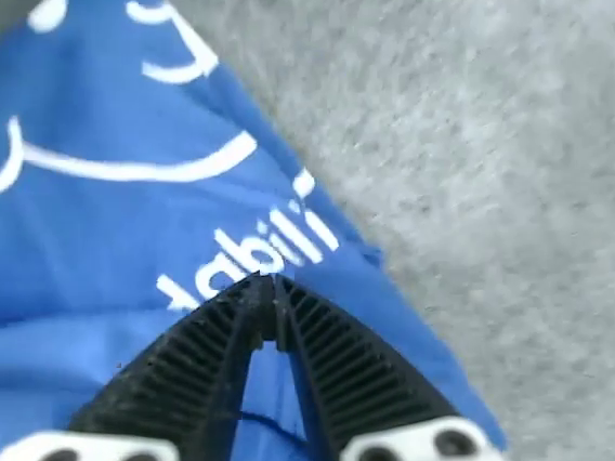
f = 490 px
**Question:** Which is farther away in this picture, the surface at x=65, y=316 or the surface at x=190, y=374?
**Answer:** The surface at x=65, y=316.

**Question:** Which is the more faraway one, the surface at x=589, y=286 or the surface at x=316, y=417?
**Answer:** The surface at x=589, y=286.

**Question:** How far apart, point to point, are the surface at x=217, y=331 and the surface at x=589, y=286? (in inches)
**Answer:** 5.4 inches.

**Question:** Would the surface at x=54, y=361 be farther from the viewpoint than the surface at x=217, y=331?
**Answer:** Yes.

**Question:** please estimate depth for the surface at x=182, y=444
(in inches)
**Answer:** 3.1 inches.

